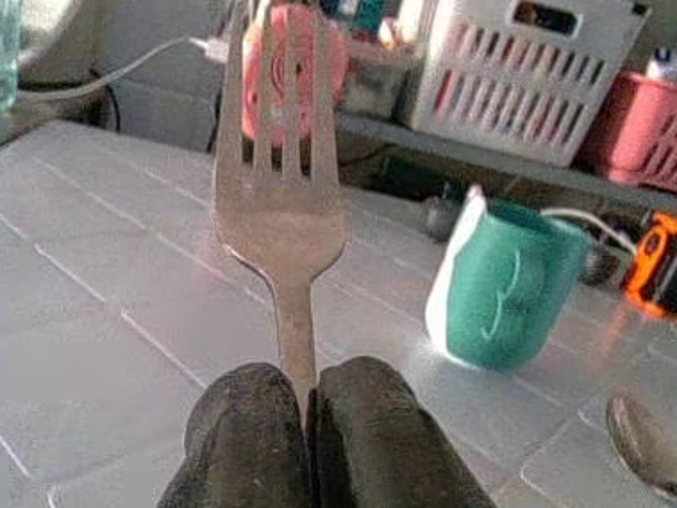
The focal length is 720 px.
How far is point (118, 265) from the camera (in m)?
0.46
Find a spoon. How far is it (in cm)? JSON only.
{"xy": [643, 446], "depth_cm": 38.1}
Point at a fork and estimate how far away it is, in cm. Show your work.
Position in the image: (279, 217)
Endpoints: (215, 218), (341, 208)
Apparent size = √((341 - 215)² + (218 - 208)²) = 126 px
Physical size ≈ 2.4 cm
Distance = focal length × physical size / apparent size = 720 × 2.4 / 126 = 13.7 cm
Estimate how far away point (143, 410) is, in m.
0.31
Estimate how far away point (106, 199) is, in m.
0.60
